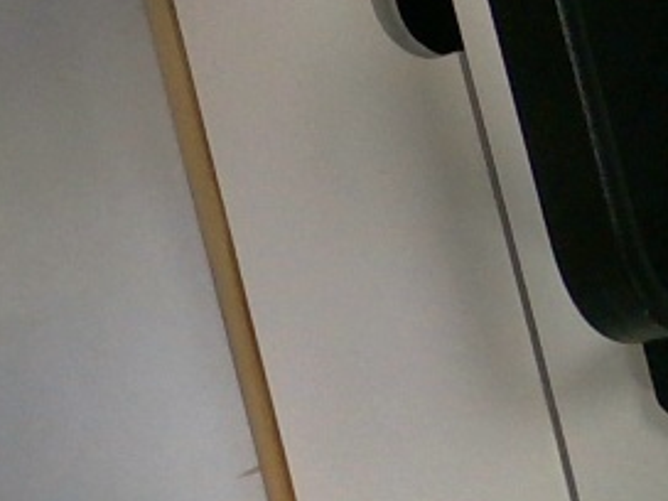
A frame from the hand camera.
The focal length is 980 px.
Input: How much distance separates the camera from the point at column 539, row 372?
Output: 8.5 inches.
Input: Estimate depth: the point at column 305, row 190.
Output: 10.5 inches.
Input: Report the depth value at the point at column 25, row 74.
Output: 11.1 inches.
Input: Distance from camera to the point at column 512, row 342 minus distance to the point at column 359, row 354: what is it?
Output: -1.6 inches.
